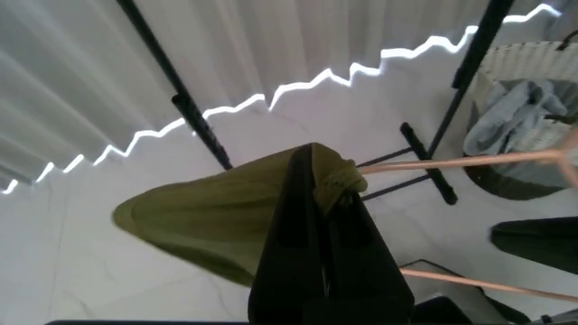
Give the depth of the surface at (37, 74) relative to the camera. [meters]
1.092 m
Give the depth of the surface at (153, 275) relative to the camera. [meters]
1.199 m
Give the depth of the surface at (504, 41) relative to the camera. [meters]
1.499 m
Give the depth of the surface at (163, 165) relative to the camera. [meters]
1.448 m
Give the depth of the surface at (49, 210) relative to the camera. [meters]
1.414 m
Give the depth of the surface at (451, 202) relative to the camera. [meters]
1.131 m
